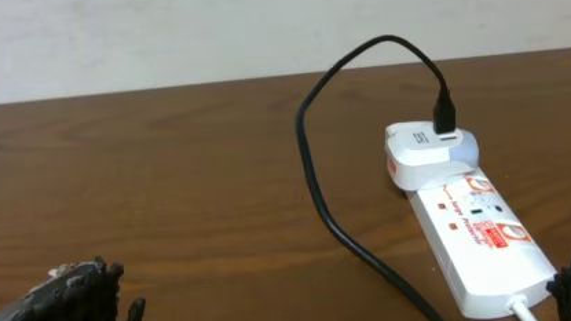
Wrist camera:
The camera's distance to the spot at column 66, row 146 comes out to 52.0 centimeters.
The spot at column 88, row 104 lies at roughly 61.1 centimeters from the camera.
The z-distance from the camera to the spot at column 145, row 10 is 57.2 centimeters.
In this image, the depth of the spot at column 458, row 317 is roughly 27.5 centimeters.
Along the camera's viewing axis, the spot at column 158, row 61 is 60.9 centimeters out.
